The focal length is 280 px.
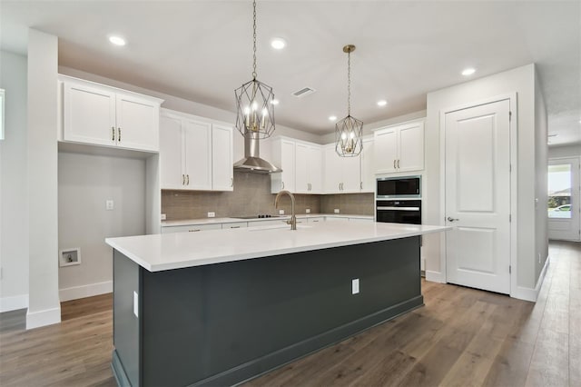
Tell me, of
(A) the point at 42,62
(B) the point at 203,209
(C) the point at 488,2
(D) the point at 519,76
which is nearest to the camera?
(C) the point at 488,2

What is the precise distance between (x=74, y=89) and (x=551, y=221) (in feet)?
36.4

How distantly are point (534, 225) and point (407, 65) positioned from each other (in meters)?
2.31

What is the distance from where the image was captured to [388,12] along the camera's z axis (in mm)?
2336

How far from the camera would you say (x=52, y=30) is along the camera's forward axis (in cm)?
260

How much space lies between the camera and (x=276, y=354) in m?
1.94

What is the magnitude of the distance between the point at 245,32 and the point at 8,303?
3732 mm

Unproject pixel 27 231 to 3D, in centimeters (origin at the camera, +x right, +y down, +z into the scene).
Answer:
(-265, 38, 284)

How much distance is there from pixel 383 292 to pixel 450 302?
106 centimetres

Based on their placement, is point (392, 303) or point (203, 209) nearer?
point (392, 303)

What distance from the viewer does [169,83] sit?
12.2 feet

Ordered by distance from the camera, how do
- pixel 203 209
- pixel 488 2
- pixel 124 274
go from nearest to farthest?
pixel 124 274 → pixel 488 2 → pixel 203 209

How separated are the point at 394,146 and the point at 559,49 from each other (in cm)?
214

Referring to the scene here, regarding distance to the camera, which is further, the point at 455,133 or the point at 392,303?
the point at 455,133

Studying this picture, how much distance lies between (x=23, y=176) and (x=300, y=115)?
3965 millimetres

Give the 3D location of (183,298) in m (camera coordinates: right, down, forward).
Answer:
(-0.60, 0.59, 1.58)

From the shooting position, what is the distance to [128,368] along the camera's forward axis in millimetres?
1650

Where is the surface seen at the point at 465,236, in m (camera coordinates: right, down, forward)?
(2.30, 0.57, 3.70)

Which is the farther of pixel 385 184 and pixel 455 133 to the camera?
pixel 385 184

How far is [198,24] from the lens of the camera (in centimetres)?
250

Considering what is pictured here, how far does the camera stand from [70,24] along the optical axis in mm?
2508

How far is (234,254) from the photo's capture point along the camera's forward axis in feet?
4.65

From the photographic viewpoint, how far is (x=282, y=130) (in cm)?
583
